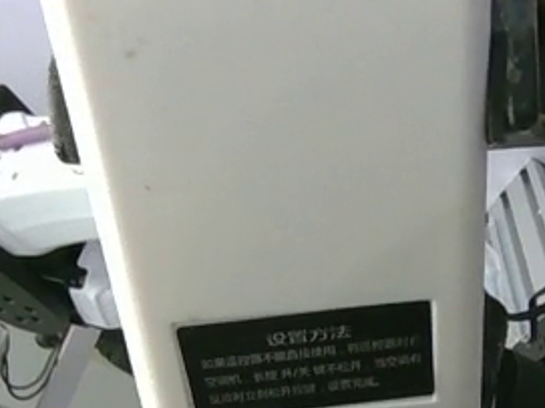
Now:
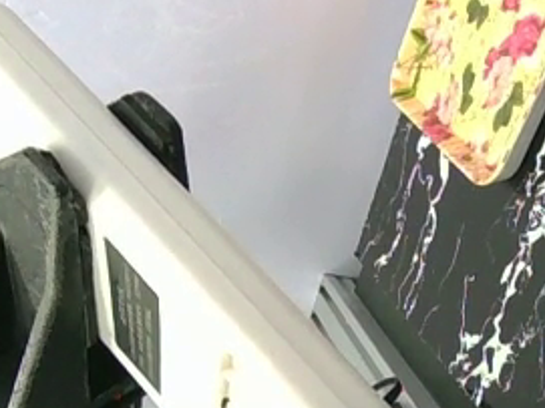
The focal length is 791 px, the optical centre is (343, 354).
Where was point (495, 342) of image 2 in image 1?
out of view
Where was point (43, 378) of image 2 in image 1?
moved
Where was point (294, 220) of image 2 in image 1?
hidden
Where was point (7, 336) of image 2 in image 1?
moved
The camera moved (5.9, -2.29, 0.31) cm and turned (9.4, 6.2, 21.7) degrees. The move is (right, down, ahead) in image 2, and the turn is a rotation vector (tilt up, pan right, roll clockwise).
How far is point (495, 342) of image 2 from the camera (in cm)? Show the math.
In image 1: out of view, so can't triangulate
Estimated depth ≈ 50.0 cm
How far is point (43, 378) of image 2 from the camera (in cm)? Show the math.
In image 1: it moved, so can't triangulate
Estimated depth ≈ 17.7 cm
